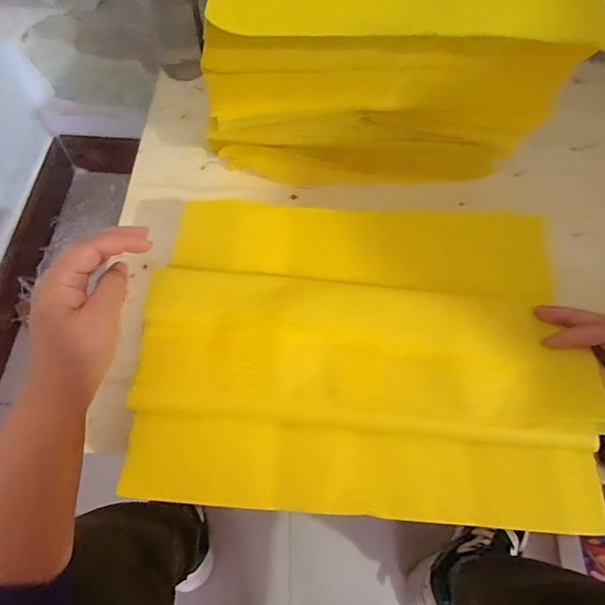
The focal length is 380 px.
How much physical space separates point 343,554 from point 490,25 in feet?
2.62

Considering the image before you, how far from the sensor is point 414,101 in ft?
1.32

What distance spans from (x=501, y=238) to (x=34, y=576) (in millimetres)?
441

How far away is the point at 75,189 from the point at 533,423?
106.7 cm

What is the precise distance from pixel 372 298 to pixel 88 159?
3.112 ft

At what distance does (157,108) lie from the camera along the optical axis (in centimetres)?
53.2

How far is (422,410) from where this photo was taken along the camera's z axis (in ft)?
1.04

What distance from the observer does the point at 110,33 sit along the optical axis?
65.4 cm

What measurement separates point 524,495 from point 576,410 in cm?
7.6

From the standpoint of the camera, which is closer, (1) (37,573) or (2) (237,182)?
(1) (37,573)

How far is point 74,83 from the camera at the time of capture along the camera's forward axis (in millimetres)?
741

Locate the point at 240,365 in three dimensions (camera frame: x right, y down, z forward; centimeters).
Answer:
(-5.1, 4.8, 30.4)

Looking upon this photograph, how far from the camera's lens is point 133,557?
370 millimetres

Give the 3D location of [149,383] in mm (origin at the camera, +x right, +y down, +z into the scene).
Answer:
(-123, 63, 297)

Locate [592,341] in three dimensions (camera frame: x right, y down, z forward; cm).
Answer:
(22.6, 2.8, 33.3)

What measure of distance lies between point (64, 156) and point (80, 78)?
25.7cm

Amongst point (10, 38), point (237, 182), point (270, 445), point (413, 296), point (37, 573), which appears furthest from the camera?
point (10, 38)

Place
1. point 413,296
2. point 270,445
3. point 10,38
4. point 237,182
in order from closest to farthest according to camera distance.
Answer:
1. point 270,445
2. point 413,296
3. point 237,182
4. point 10,38

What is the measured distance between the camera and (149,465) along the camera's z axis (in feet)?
0.94

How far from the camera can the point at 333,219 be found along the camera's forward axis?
0.40 m

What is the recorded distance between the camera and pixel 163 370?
29.9 cm

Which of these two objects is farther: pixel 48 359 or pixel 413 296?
pixel 413 296

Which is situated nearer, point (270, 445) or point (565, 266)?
point (270, 445)
